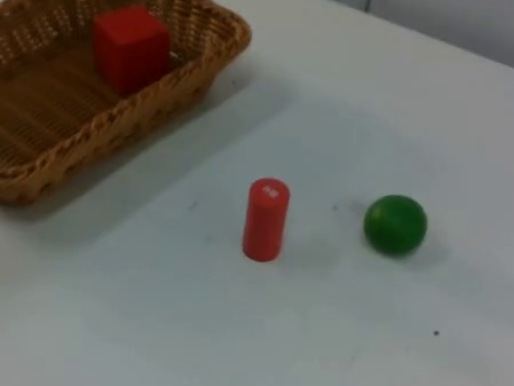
Query: Which side of the whole basket @ [2, 93] do I nudge, right or left, so it ends up closer to the middle of the image?
Result: left
Query: From the camera's view, does putting your hand on the left side of the red cube @ [129, 36] and pushing move the red cube @ [129, 36] toward the cylinder @ [269, 195]?
Result: yes
Query: If you flipped this picture across its vertical axis, on which side of the red cube @ [129, 36] would the cylinder @ [269, 195] be: left or right?
Result: left
Query: If pixels are streamed from the bottom row upward, does the cylinder @ [269, 195] arrive before the red cube @ [129, 36]?
Result: yes
Query: Tapping the whole basket @ [2, 93] on its left edge sends it which way, toward the centre or away from the centre of the image?
Result: toward the centre
